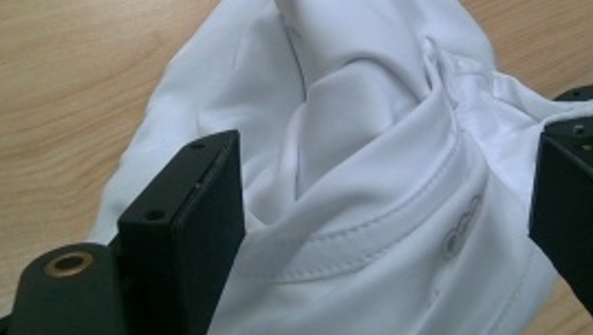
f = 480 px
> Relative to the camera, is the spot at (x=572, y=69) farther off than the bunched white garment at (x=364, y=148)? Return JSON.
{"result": true}
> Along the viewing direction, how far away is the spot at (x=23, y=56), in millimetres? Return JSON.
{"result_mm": 177}
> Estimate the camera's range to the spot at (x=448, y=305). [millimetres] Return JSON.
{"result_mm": 102}
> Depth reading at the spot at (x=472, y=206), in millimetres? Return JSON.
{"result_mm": 112}
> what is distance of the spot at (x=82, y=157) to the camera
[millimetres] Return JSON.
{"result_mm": 160}
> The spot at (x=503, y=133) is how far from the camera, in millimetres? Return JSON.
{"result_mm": 150}
